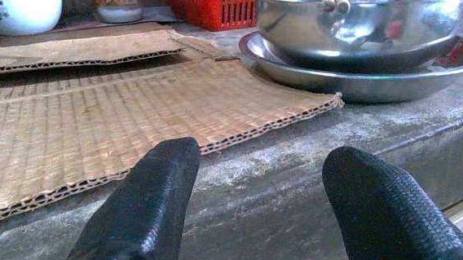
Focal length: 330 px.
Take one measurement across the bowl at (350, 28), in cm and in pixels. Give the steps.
Physical span ≈ 12.5 cm
Opposite edges: (257, 28), (459, 28)
Apparent span = 459 - 257 = 202 px
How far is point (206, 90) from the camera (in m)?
0.239
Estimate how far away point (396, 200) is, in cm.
6.8
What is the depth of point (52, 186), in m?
0.132
